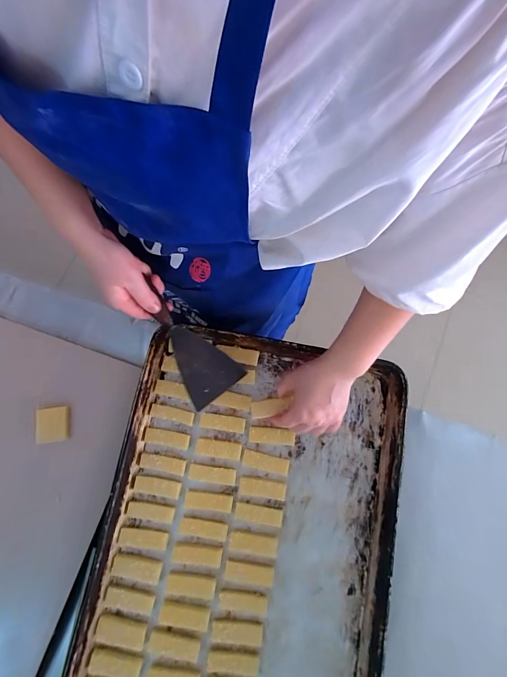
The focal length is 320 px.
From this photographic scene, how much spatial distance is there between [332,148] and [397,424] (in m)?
0.42

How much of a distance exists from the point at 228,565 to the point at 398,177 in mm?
542

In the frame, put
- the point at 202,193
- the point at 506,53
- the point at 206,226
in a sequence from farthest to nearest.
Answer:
the point at 206,226 → the point at 202,193 → the point at 506,53

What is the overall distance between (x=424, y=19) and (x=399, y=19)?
1.0cm

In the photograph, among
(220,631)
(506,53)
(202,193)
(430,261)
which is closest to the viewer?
(506,53)

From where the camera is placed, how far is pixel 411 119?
0.558ft

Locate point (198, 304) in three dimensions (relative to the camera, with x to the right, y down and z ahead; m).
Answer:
(-0.089, -0.055, 0.520)

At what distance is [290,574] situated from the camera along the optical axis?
0.48 metres

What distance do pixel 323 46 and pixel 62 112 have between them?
0.439 feet

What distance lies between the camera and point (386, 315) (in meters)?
0.39

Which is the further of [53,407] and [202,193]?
[53,407]

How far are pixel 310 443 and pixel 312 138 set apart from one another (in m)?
0.44

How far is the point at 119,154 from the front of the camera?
0.19 meters

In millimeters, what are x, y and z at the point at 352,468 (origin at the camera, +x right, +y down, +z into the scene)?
(157, 205, 510)

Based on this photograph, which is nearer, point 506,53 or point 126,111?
point 506,53

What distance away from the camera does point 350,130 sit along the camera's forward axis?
17.4 centimetres

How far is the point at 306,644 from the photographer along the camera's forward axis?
0.47m

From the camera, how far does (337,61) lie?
0.504 ft

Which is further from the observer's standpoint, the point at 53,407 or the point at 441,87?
the point at 53,407

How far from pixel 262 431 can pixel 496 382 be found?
1813 millimetres

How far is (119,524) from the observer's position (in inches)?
19.49

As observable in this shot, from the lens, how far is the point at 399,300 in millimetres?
343

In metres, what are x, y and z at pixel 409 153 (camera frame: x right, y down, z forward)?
(0.085, -0.101, 0.177)
